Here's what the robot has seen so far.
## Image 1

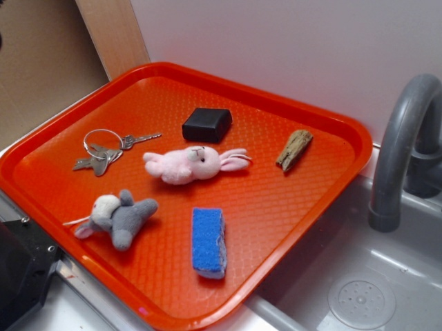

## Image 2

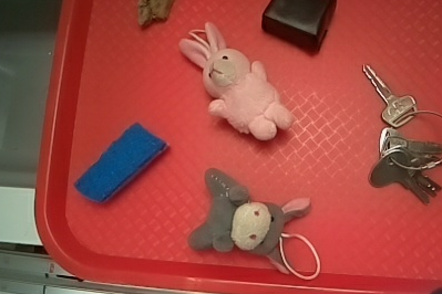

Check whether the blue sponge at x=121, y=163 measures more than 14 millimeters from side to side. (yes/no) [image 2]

Yes

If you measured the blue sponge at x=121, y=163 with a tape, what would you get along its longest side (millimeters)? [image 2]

68 millimeters

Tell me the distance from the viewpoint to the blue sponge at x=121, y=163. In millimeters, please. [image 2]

270 millimeters

